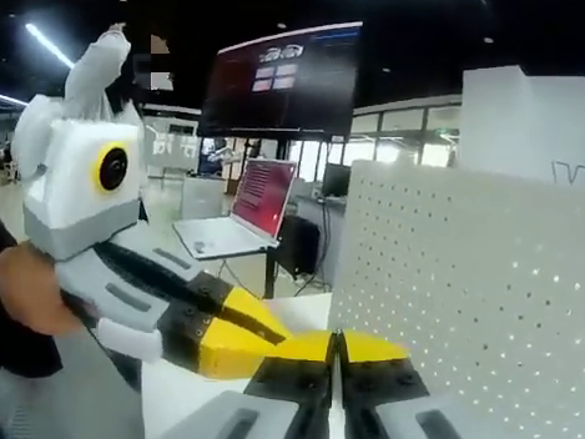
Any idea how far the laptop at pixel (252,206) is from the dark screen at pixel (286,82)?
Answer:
It comes to 42.0 centimetres.
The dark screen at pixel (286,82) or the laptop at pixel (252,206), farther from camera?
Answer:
The laptop is the farther one.
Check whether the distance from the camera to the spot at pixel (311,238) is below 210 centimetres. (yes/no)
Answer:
No
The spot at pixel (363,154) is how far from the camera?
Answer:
It's about 473.4 centimetres away.
